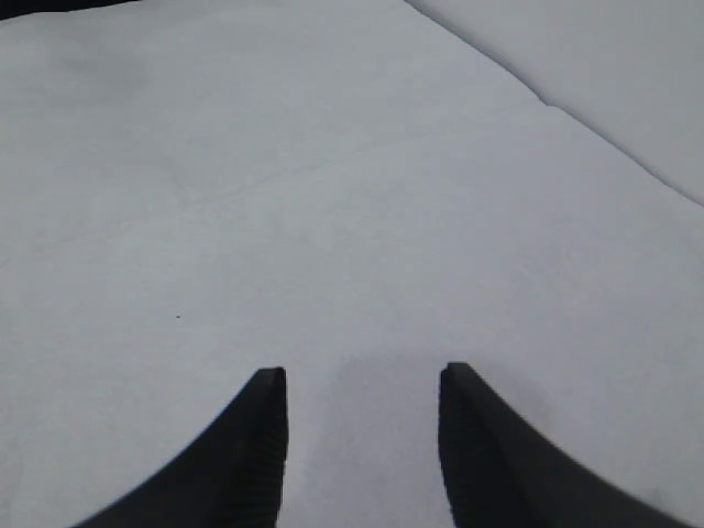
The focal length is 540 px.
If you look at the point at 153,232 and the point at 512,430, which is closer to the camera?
the point at 512,430

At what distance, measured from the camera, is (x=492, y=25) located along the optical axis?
41.4cm

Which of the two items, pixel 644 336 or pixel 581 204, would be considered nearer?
pixel 644 336

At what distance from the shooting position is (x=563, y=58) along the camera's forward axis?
0.356m

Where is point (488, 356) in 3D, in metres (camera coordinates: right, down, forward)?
(0.061, 0.055, 0.254)

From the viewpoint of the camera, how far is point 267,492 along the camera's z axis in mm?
103

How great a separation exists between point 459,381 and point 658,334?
204mm

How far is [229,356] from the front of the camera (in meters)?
0.250

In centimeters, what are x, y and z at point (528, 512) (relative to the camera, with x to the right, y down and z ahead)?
(2.1, 3.4, 6.9)

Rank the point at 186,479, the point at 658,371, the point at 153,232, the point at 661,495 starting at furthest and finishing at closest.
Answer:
the point at 153,232
the point at 658,371
the point at 661,495
the point at 186,479

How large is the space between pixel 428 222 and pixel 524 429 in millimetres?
228

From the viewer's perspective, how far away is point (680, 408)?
0.239 metres

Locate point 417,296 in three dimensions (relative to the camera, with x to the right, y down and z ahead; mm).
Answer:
(31, 29, 278)

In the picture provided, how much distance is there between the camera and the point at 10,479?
210mm

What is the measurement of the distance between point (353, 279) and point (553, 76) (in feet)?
0.679

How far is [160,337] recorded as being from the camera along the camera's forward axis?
10.09 inches

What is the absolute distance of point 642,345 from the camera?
261mm

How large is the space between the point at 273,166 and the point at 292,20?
0.658 feet

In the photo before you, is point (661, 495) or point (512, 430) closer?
point (512, 430)

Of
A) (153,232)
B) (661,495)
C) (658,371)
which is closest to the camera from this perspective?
(661,495)

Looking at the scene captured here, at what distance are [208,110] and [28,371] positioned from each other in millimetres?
209

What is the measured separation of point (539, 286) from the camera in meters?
0.285

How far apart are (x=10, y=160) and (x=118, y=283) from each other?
5.31 inches
